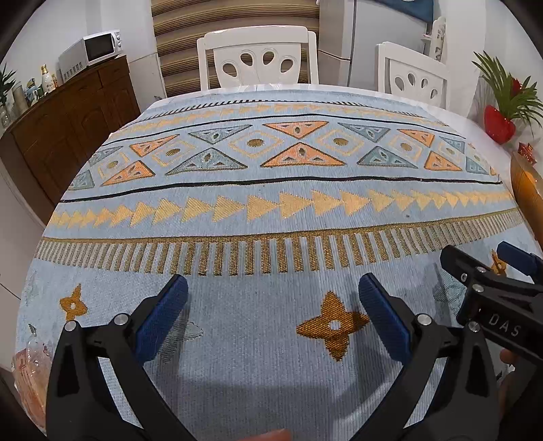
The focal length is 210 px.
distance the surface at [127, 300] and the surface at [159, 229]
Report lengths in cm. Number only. 6.3
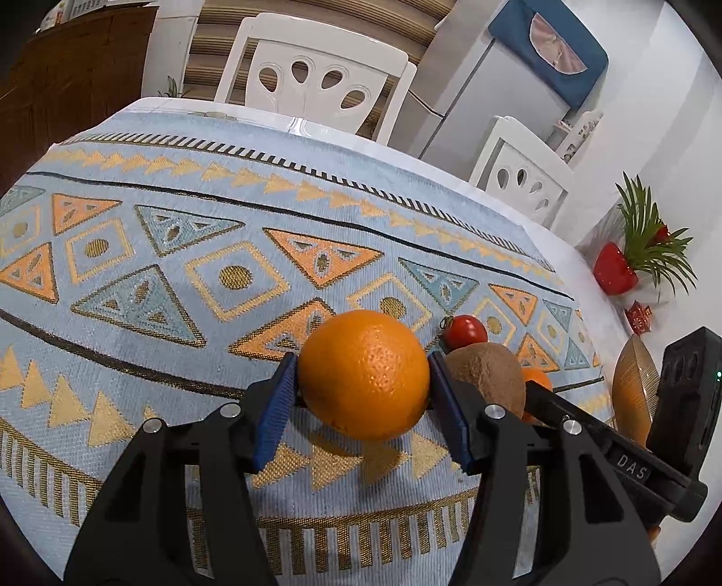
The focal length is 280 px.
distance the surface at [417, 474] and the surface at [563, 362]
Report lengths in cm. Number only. 21.8
